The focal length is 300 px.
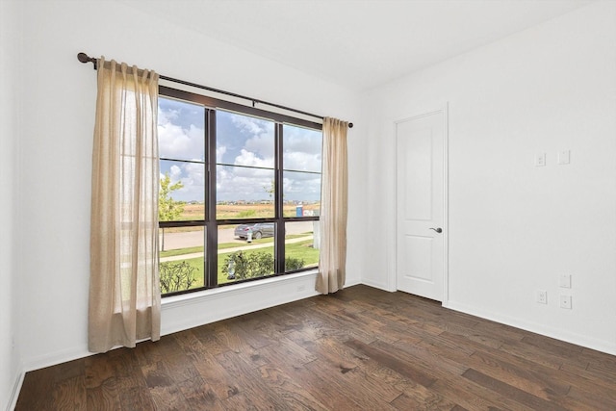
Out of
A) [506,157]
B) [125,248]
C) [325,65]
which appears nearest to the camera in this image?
[125,248]

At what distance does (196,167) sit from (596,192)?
370 centimetres

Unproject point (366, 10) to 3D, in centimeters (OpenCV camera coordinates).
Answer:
(53, -178, 270)

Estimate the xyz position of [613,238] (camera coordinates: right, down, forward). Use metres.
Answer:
(2.58, 0.28, 2.50)

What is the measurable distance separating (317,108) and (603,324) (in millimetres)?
3679

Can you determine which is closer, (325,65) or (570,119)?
(570,119)

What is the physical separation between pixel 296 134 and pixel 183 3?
1.82 metres

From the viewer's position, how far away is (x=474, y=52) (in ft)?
11.0

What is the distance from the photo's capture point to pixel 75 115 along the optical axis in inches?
93.3

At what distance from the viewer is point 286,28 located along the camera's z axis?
2.96m

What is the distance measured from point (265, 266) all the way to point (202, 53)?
96.5 inches

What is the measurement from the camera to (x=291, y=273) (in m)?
3.86

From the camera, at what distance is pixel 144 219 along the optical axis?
8.43ft

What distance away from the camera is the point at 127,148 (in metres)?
2.50

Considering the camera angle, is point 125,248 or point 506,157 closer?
point 125,248

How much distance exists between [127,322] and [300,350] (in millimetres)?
1464

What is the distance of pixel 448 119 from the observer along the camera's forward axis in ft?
11.8

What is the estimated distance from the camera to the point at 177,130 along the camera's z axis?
2.95 meters

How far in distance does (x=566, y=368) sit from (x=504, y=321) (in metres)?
0.84

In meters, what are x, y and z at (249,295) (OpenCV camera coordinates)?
(-0.66, 1.02, 3.39)

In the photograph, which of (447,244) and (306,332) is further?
(447,244)

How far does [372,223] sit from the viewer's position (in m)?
4.56

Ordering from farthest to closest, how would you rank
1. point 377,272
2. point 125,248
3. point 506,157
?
point 377,272, point 506,157, point 125,248
